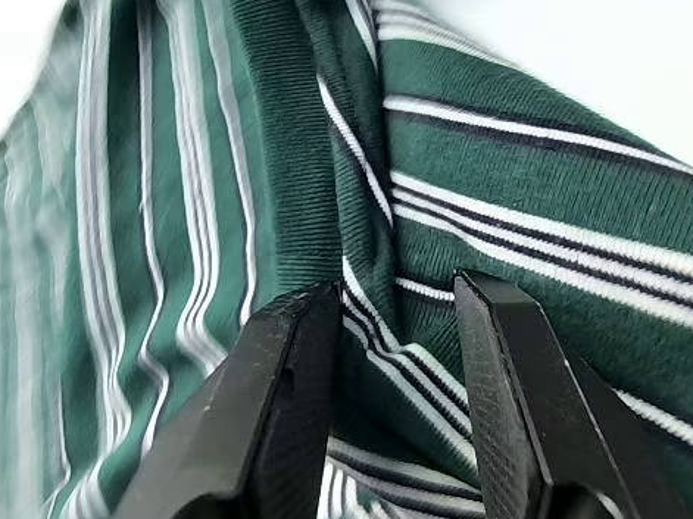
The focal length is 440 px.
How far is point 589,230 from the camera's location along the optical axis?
8.0 cm

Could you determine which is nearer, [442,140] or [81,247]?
[442,140]

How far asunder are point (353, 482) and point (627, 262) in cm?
7.0

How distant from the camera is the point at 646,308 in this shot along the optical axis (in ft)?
0.24

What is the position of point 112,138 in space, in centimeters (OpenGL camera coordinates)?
(-9.2, 4.7, -18.2)

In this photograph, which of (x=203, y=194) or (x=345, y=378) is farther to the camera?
(x=203, y=194)

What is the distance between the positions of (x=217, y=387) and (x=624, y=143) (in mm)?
83

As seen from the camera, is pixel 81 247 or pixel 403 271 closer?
pixel 403 271

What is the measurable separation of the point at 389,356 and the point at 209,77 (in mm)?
114

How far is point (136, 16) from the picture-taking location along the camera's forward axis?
18.3 cm

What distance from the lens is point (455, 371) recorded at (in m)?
0.09

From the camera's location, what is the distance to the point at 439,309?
0.306 feet

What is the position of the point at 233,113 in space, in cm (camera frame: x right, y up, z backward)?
(-3.5, 4.5, -14.1)

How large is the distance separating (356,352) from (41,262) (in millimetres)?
177

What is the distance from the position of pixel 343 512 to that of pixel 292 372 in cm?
4.6

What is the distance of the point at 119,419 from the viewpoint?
0.14 meters

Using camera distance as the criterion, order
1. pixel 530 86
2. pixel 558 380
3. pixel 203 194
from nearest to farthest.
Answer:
pixel 558 380, pixel 530 86, pixel 203 194

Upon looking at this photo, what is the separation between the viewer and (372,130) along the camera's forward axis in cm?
10.4

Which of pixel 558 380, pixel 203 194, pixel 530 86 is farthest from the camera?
pixel 203 194

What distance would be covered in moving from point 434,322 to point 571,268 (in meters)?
0.03

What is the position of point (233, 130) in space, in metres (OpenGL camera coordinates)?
(-0.035, 0.040, -0.140)

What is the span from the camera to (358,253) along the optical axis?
0.327 feet

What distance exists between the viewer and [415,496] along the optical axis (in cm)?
8.9
